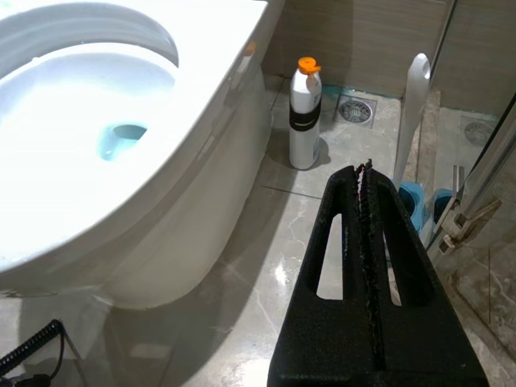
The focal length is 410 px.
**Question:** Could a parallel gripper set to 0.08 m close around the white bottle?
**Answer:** yes

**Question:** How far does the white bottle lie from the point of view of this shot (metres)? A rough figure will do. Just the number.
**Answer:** 0.73

